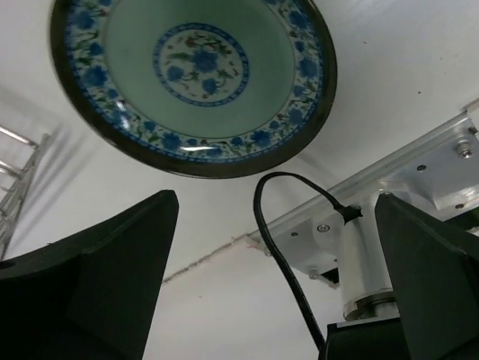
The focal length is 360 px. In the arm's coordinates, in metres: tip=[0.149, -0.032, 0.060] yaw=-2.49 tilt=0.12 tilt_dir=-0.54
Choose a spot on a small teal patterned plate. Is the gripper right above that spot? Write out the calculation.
Small teal patterned plate: at (193, 51)
Spot straight below the gripper: (280, 92)
Error right in the image ≈ -0.048 m
Error up in the image ≈ 0.025 m
Image right, in the arm's axes = (cos(yaw), sin(yaw)) = (cos(-2.49), sin(-2.49)) = (-0.795, -0.606)
Image up, in the arm's axes = (-sin(yaw), cos(yaw)) = (0.606, -0.795)
Move = error right × image right + error up × image up = -0.048 × (-0.795, -0.606) + 0.025 × (0.606, -0.795) = (0.053, 0.009) m
Goal = tip + move = (0.149, -0.032) + (0.053, 0.009) = (0.202, -0.023) m
Distance to move = √(0.053² + 0.009²) = 0.054 m
Lined up (within 0.02 m)? 0.054 ≥ 0.02, so no
